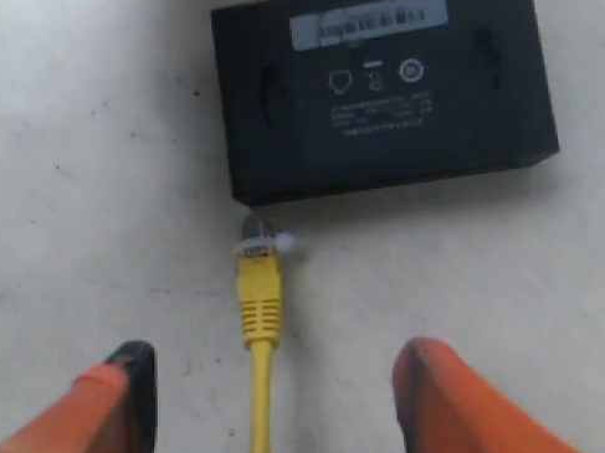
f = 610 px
* **the stiffer yellow boot at pixel <260, 304> → the surface at <95, 353> length (millimetres):** 58
* **the surface at <20, 78> → the surface at <321, 417> length (millimetres):** 140
* **the surface at <492, 156> → the surface at <460, 418> length (millimetres):** 83
* **the surface at <203, 220> → the surface at <40, 431> length (millimetres):** 106
* **measured depth of the stiffer yellow boot at pixel <260, 304> (millimetres):** 158
* **the surface at <321, 417> observed depth (millimetres):** 173
* **camera depth of the surface at <20, 78> (millimetres):** 194
